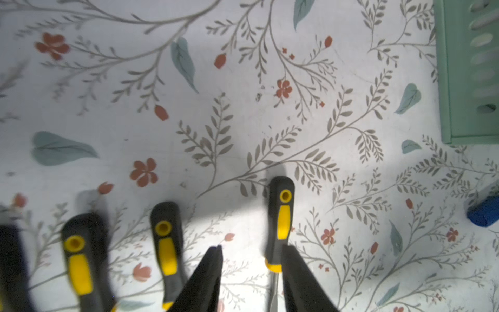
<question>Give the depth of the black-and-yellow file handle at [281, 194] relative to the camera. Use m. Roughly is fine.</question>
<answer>0.11 m</answer>
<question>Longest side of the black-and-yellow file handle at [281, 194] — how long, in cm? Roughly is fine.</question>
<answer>6 cm</answer>
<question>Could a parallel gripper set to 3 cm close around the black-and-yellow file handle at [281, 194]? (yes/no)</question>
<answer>Yes</answer>
